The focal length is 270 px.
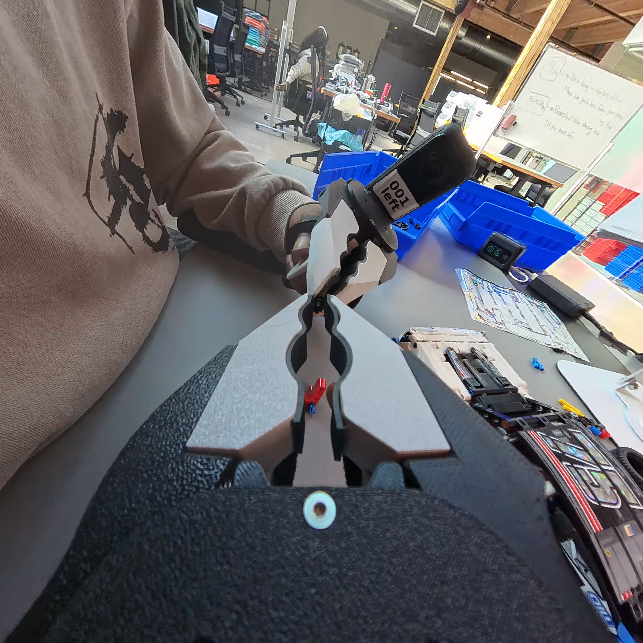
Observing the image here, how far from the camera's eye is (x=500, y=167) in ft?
9.83

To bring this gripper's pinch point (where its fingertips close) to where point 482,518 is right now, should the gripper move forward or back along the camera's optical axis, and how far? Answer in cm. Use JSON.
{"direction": "back", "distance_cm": 10.1}

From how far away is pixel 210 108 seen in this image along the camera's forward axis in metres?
0.33

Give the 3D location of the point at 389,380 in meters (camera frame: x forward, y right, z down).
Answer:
(0.082, 0.021, 0.018)

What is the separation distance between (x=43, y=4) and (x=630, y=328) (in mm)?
3891

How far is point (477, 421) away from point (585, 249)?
5840mm

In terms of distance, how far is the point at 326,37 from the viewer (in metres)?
2.70

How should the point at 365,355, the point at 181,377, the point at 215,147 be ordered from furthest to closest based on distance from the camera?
the point at 215,147 → the point at 181,377 → the point at 365,355

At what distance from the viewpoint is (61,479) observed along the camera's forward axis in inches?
5.96

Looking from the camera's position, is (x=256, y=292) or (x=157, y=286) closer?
(x=157, y=286)

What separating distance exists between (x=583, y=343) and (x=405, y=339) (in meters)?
0.41

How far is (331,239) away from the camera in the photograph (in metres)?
0.17

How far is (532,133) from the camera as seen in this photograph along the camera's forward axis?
92.85 inches

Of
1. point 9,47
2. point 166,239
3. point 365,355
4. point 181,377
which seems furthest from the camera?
point 166,239

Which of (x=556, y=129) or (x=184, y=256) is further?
(x=556, y=129)

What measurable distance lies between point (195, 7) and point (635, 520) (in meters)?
5.24

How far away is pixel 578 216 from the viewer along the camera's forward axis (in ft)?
14.13

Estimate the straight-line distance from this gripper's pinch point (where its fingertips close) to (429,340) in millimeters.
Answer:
158

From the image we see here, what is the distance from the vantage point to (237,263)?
342 millimetres

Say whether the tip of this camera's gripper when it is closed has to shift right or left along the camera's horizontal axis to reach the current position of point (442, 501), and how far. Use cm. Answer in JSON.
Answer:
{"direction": "right", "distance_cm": 2.3}

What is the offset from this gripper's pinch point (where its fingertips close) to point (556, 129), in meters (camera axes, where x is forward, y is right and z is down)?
(2.160, 2.017, -1.635)

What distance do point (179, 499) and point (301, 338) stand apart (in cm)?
5.9

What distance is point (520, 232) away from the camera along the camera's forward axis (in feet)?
2.05

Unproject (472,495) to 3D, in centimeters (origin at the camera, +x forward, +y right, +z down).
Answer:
(5.6, 3.1, 3.6)

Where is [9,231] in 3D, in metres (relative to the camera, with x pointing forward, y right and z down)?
(0.127, -0.147, -0.042)

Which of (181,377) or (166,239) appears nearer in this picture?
(181,377)

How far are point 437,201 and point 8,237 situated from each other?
2.315ft
